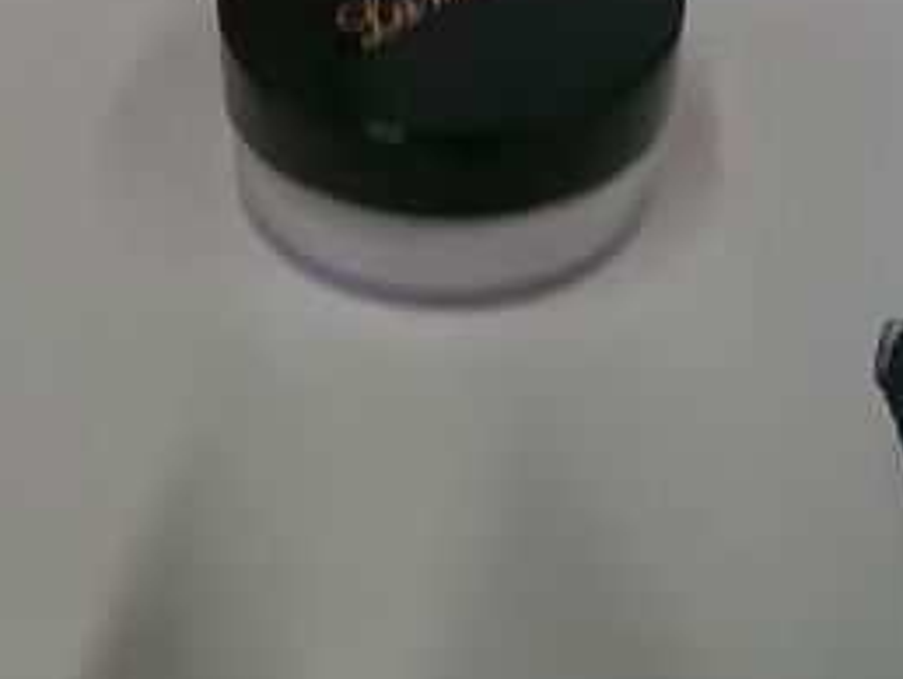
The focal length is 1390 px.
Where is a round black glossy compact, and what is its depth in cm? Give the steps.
Position in the image: (449, 33)
Edge pixels: (225, 80), (673, 80)
Size in the image = 673 - 225 = 448 px
Actual size ~ 4.9 cm
Depth = focal length * actual size / size in the image = 1390 * 4.9 / 448 = 15.2 cm
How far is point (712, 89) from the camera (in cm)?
18.4
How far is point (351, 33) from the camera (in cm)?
15.3
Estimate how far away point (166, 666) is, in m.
0.125
